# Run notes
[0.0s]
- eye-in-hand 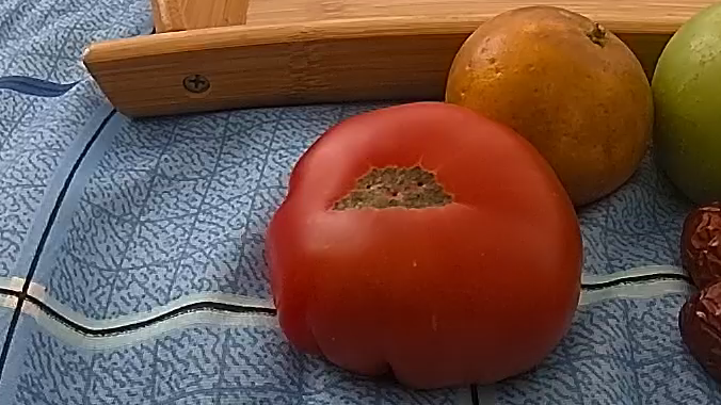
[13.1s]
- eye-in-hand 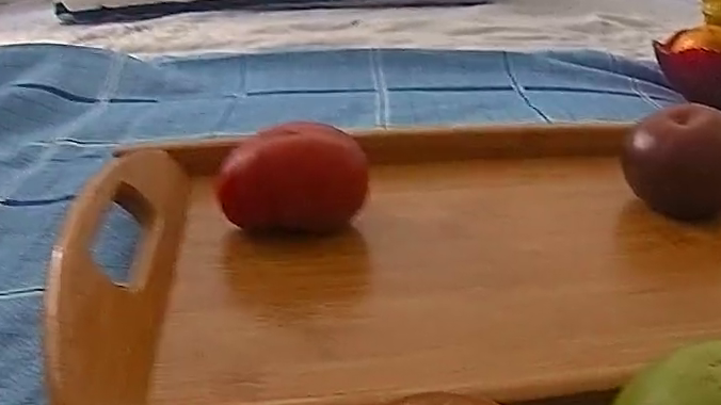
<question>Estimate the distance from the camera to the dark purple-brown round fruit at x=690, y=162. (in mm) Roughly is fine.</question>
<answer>343</answer>
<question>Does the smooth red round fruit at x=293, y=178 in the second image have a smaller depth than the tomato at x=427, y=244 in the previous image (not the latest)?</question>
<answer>No</answer>
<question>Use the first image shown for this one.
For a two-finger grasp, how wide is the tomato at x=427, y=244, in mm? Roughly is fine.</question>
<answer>63</answer>
